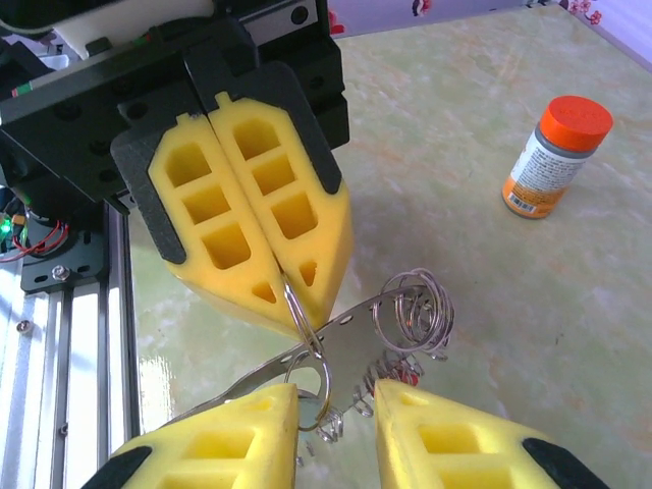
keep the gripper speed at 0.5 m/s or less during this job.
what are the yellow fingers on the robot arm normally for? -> gripping and holding things
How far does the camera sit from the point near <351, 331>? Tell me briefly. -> Around 11.4 centimetres.
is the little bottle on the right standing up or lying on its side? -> standing up
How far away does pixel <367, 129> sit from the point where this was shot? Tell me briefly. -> It's roughly 47.2 centimetres from the lens.
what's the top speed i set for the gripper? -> 0.5 m/s
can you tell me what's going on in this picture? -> a robot gripper with yellow fingers is holding a shiny metal ring joined to a flat metal piece with wire coils, over a marbled greenish tabletop. another pair of yellow fingers reaches in from the bottom edge. a small bottle stands off to the right, and there are metal rails and some wiring on the left.
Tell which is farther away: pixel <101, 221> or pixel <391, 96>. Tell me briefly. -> I'd go with pixel <391, 96>.
